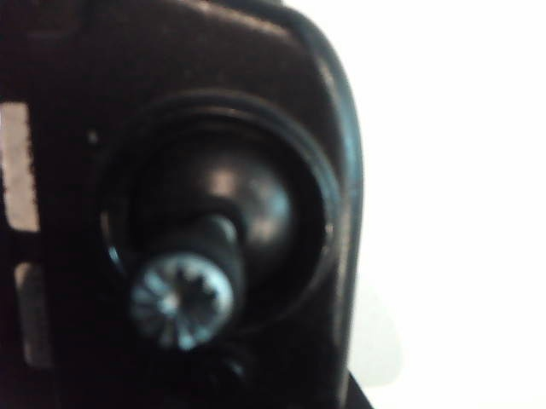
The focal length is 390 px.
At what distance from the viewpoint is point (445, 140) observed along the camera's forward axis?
87mm

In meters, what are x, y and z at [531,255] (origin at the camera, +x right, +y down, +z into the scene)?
(0.063, 0.013, 0.097)

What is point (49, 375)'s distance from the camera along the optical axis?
0.236 feet

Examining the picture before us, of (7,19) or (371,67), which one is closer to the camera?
(7,19)

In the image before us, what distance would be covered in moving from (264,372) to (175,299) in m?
0.023

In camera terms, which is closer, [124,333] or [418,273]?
[124,333]

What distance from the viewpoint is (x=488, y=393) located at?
0.113 m

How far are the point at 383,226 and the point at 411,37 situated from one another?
4.2 cm

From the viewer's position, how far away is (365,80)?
0.272 ft

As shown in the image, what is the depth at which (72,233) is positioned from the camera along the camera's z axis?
6.3cm

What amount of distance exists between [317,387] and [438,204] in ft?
0.170

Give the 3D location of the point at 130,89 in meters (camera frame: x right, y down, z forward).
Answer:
(-0.022, -0.017, 0.057)

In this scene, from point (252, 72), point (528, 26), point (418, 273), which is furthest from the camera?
point (418, 273)

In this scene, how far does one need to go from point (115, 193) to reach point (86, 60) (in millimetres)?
20

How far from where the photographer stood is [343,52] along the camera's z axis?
0.081m

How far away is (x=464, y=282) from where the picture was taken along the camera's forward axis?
100 millimetres

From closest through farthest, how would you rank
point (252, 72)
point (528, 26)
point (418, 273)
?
point (252, 72) < point (528, 26) < point (418, 273)

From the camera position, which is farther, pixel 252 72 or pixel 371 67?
pixel 371 67

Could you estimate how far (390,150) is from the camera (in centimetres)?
8.8

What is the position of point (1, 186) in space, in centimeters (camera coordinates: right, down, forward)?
(-4.5, -0.3, 6.3)

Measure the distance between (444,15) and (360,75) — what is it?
0.020 metres

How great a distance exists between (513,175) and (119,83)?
0.277 ft

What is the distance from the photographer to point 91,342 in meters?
0.068
